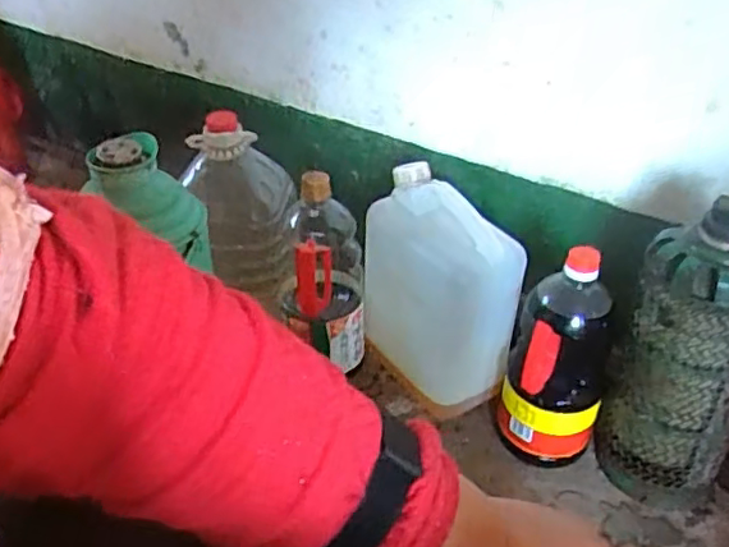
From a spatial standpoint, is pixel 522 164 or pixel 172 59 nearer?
pixel 522 164

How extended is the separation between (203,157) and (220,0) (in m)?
0.353

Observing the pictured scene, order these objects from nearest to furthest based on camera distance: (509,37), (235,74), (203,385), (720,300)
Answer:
(203,385)
(720,300)
(509,37)
(235,74)

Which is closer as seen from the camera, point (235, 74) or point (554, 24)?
point (554, 24)

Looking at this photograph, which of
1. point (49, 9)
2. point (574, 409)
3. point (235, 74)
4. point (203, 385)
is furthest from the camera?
point (49, 9)

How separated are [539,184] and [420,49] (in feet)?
0.811

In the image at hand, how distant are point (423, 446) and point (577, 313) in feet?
1.713

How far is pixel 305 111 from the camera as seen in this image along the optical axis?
1.153m

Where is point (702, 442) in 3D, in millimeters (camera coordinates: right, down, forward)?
(361, 181, 780)

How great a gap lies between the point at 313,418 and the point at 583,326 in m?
0.577

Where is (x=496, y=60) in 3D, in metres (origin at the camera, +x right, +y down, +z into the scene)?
(0.175, -0.282, 0.966)

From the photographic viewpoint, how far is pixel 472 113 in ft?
3.339

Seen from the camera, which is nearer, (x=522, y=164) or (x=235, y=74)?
(x=522, y=164)

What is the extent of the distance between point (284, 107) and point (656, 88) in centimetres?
55.8

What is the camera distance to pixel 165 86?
4.213 ft

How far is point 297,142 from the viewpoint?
120.0cm

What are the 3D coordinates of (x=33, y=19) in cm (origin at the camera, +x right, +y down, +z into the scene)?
(-63.8, -49.0, 141.0)

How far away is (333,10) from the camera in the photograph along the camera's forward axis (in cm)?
101.7

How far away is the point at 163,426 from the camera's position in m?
0.265

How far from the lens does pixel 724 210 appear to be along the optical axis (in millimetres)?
691

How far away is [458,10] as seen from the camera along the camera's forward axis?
93.5 centimetres

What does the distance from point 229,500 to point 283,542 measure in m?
0.039

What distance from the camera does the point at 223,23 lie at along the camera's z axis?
115.9 centimetres
